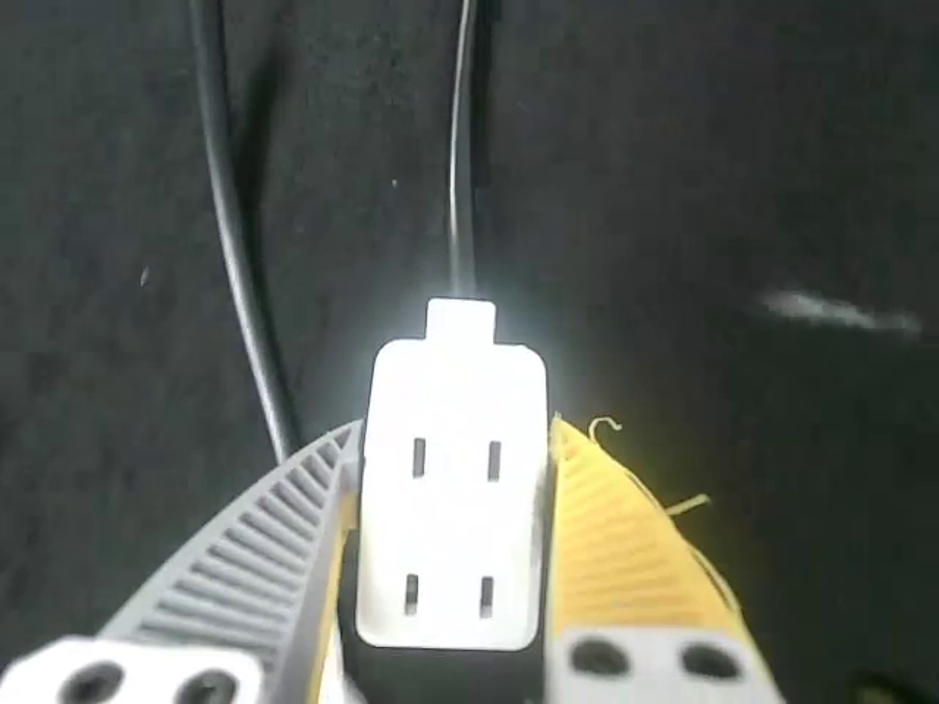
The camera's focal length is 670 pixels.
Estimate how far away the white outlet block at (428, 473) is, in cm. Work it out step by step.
Physical size ≈ 3.3 cm
Opposite edges: (363, 470), (545, 479)
Size in pixels = √((545 − 363)² + (479 − 470)²) = 182 px
Depth = focal length × physical size / size in pixels = 670 × 3.3 / 182 = 12.1 cm
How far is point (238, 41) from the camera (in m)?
0.139
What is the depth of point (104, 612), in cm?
15.5
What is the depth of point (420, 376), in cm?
12.1
